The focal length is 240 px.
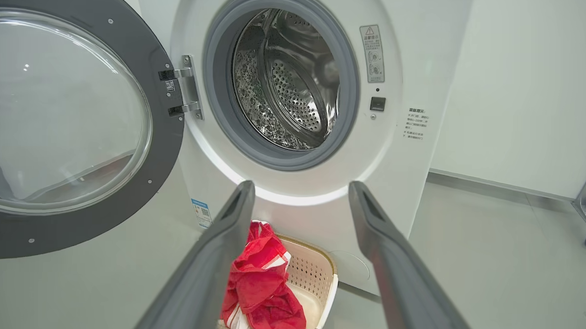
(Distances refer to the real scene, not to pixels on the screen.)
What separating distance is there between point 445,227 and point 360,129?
0.57 m

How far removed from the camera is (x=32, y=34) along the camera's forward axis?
29.1 cm

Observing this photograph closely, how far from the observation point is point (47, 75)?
0.31 m

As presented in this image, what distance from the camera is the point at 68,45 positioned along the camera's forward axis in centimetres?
32.5

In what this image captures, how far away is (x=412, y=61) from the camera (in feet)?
1.05

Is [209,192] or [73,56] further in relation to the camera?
[209,192]

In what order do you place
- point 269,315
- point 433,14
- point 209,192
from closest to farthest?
point 433,14
point 269,315
point 209,192

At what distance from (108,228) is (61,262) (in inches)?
15.90

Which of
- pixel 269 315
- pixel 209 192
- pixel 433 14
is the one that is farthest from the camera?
pixel 209 192

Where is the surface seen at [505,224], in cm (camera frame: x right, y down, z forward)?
(69.0, 19.2, 73.8)

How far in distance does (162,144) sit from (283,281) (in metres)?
0.36

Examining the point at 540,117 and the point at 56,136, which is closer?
the point at 56,136

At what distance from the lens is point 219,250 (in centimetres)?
7.2

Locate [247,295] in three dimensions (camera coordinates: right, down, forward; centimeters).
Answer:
(-8.1, 22.9, 39.7)

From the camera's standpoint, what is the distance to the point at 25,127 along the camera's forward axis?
29.9cm

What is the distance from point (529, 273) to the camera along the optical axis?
1.865 feet

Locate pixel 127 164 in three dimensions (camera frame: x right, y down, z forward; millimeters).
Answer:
(-289, -1, 411)

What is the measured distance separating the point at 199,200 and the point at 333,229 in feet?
1.27

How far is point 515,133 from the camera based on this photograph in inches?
29.81

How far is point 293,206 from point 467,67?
727mm

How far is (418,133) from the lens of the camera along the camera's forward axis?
34.6 cm

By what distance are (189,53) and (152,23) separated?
0.08m
